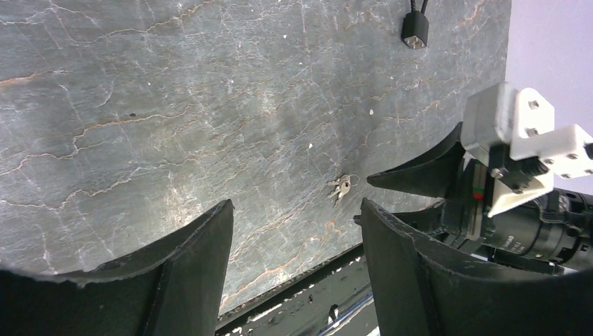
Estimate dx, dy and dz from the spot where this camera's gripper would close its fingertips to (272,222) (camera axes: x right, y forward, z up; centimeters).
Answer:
(-2.3, 11.6, -2.8)

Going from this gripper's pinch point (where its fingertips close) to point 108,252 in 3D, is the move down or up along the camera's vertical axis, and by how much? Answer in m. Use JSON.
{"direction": "down", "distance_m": 0.032}

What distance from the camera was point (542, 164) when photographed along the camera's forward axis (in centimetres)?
15.9

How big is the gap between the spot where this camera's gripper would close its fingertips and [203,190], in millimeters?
99

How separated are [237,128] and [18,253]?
0.474 feet

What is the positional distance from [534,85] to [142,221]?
2.484ft

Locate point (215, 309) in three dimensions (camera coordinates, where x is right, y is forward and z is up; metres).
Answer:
(-0.033, 0.116, -0.054)

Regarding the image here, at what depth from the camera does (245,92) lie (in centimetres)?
23.1

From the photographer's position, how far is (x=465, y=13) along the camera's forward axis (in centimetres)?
46.4

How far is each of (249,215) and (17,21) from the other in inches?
6.97

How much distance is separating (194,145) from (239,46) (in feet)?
0.266

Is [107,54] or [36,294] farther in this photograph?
[107,54]

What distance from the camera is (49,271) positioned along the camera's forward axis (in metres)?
0.166

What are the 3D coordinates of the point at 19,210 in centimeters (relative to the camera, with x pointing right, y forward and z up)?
(-14.5, 15.5, -2.1)

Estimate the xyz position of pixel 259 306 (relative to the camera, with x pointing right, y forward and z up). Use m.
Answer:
(-0.037, 0.268, -0.122)

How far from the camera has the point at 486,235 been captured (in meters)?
0.204

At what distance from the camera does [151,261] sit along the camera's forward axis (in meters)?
0.076

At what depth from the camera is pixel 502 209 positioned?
0.662ft

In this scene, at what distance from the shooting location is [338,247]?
0.331 meters

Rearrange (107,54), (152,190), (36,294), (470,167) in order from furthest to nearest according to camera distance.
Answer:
1. (470,167)
2. (152,190)
3. (107,54)
4. (36,294)

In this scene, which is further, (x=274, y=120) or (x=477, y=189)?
(x=274, y=120)

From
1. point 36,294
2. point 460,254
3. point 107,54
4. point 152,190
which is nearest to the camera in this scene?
point 36,294

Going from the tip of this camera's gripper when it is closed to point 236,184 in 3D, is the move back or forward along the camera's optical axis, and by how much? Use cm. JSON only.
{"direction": "forward", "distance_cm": 8.7}

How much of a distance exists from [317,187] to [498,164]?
0.162 meters

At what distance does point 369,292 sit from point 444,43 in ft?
1.181

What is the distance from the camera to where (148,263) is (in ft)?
0.244

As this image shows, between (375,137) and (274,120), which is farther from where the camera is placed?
(375,137)
